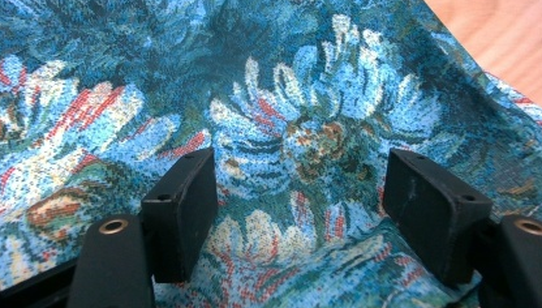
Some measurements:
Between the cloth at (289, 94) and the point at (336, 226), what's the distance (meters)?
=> 0.060 m.
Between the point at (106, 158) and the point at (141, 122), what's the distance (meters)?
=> 0.019 m.
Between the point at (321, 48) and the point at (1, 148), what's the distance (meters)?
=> 0.134 m.
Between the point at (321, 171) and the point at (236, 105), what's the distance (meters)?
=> 0.044 m.
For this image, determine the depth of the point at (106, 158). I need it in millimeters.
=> 100 mm.
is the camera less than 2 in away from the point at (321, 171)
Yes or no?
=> No.
